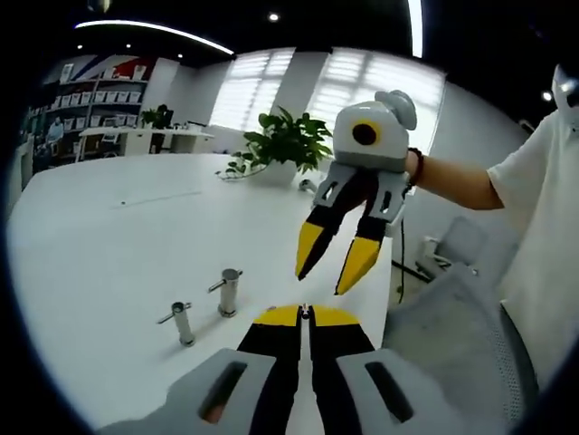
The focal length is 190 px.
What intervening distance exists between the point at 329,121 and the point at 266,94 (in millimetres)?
1342

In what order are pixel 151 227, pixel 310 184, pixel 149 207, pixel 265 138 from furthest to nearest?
1. pixel 310 184
2. pixel 265 138
3. pixel 149 207
4. pixel 151 227

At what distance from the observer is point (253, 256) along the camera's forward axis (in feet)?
1.097

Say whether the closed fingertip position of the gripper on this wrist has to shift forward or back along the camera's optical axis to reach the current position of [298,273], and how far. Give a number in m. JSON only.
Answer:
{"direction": "forward", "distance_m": 0.036}

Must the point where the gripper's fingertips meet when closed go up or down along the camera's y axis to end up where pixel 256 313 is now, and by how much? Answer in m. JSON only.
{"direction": "down", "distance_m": 0.062}

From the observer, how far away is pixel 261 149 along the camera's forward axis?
76.9 cm

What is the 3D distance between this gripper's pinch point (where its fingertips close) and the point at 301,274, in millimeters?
40

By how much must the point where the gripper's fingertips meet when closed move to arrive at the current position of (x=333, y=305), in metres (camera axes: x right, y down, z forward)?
(0.045, 0.076, 0.164)

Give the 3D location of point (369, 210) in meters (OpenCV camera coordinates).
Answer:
(0.058, -0.009, 0.160)

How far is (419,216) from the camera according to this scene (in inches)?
80.40

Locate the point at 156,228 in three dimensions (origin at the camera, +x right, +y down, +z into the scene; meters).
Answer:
(-0.283, 0.015, 0.292)

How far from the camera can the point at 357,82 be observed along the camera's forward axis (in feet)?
6.633

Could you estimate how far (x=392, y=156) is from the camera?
15.2cm

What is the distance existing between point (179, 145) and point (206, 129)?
885 millimetres

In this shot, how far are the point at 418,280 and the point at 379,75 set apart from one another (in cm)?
272.6

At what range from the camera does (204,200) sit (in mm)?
473

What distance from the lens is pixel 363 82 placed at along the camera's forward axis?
1.988 metres

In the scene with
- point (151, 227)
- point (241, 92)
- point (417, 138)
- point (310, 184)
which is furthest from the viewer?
point (241, 92)

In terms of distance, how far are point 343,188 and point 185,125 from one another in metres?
3.989

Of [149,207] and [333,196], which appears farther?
[149,207]

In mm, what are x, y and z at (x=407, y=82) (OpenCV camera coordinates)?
(1350, -1790, 1708)

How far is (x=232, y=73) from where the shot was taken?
2986 mm

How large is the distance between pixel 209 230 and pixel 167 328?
0.234 meters

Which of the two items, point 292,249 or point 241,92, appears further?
point 241,92

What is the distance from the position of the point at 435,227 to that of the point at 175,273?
251.4 centimetres

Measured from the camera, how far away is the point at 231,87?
3041 mm

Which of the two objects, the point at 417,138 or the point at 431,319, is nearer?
the point at 431,319
